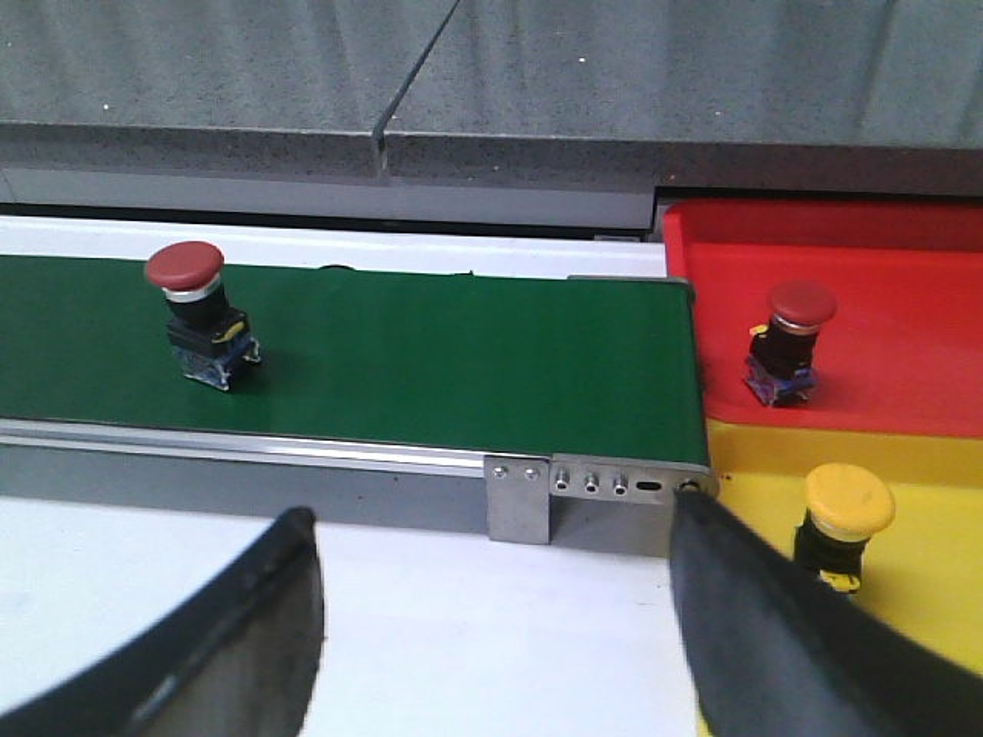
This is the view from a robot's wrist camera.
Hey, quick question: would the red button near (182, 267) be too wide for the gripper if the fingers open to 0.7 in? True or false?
True

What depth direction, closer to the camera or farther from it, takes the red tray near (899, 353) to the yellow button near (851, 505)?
closer

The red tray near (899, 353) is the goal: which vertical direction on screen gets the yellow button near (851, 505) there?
up

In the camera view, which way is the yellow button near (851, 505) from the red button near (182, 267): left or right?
right

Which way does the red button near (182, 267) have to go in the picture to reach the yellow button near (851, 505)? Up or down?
down

